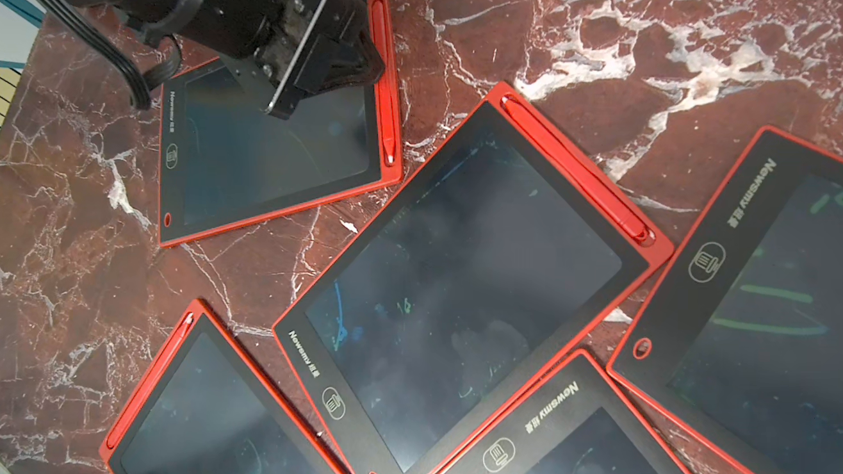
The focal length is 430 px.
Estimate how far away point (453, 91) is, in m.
0.29
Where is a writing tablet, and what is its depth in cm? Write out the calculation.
Pixel: (508, 245)
Edges: (323, 422), (591, 163)
Size in pixels = sqrt((591 - 323)**2 + (422 - 163)**2) = 373 px
Actual size ~ 22.4 cm
Distance from the camera = focal length * actual size / size in pixels = 430 * 22.4 / 373 = 25.8 cm
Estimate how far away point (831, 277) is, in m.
0.20
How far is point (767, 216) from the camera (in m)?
0.21
